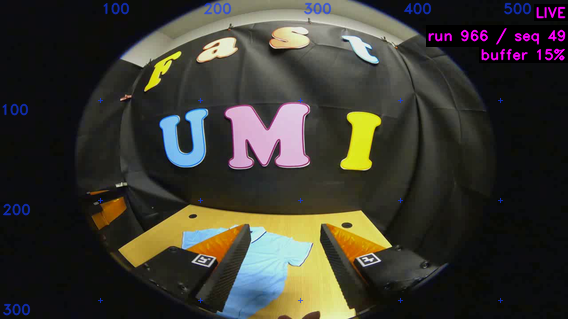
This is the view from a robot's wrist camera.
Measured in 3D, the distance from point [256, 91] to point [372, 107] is 530 mm.
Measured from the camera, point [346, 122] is 555 mm away.
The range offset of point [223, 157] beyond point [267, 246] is 147 mm.
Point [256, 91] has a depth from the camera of 529 mm.
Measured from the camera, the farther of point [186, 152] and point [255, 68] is point [186, 152].
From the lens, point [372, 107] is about 521 mm away.
